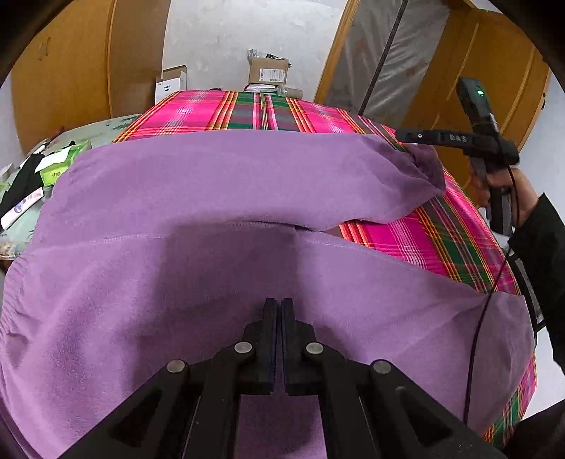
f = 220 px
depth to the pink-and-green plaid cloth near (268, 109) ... 35.6 cm
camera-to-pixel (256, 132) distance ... 24.9 cm
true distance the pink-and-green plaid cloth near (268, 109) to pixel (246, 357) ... 41.7 cm
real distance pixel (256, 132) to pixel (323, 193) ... 12.9 cm
